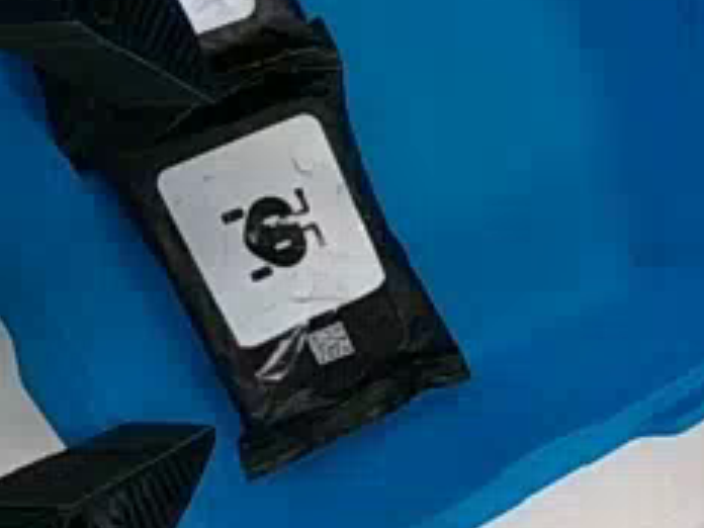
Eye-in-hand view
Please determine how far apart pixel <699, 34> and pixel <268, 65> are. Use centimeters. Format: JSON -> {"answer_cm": 14.3}
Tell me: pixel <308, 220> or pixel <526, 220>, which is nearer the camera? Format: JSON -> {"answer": "pixel <308, 220>"}
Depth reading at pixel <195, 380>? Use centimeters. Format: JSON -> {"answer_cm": 25.4}
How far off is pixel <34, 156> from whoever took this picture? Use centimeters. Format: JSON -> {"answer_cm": 22.8}
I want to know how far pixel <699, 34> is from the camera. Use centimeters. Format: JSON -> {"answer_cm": 20.3}
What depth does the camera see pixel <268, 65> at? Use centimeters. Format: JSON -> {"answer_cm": 22.2}
